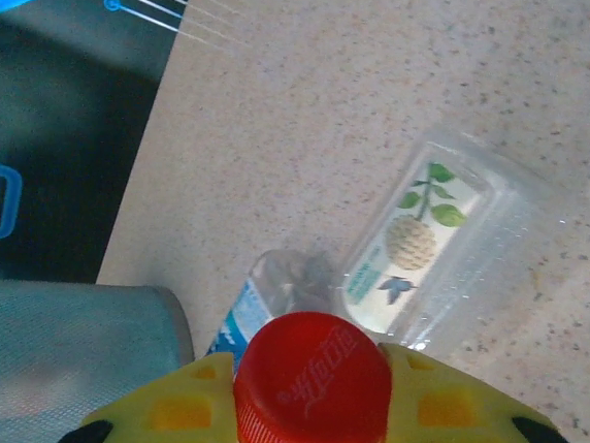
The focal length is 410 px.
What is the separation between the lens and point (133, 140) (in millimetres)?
625

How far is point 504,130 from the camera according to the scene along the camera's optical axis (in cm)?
19.3

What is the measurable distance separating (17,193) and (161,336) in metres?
0.362

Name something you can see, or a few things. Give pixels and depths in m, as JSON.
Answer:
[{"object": "white fruit-label bottle", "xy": [416, 241], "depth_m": 0.156}]

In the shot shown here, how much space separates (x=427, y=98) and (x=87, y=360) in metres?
0.360

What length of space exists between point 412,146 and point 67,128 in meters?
0.522

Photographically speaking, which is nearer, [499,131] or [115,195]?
[499,131]

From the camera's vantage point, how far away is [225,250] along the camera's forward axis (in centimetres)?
39.3

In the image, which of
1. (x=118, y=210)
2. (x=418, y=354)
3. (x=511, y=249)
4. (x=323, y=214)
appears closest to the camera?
(x=418, y=354)

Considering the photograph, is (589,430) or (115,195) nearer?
(589,430)

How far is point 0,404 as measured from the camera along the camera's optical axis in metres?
0.314

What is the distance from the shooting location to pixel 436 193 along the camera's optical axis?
0.497 ft

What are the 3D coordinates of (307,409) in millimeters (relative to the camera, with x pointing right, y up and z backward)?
(2, -32, -69)

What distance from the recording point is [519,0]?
19.3cm

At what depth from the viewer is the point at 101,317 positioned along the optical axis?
1.329 ft

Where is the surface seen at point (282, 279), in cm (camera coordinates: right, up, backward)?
(-0.8, -3.5, -24.3)

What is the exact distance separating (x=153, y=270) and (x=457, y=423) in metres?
0.521

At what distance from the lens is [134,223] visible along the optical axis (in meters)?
0.612
